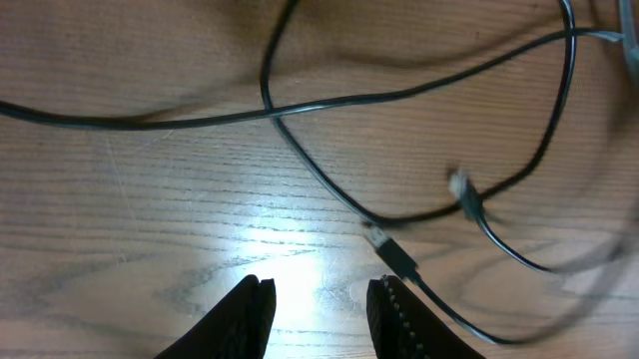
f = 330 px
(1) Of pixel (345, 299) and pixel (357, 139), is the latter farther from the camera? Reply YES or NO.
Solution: NO.
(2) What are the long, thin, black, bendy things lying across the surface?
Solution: Cables
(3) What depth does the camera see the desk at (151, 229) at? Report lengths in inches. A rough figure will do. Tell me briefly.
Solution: Depth: 8 in.
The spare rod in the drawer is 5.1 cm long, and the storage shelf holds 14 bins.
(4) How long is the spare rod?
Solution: 5.1 cm
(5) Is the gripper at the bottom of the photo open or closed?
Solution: Open
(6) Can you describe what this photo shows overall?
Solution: Black cables are looped and crossed over a wood-grain surface, with a couple of small connectors visible toward the right. Two dark gripper fingers reach in from the bottom edge, and a bright patch of light reflects off the surface.
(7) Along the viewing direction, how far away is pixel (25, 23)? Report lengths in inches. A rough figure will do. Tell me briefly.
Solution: Roughly 6 in from the viewpoint.
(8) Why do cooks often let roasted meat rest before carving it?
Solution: Resting helps the meat hold on to its juices when it is cut.
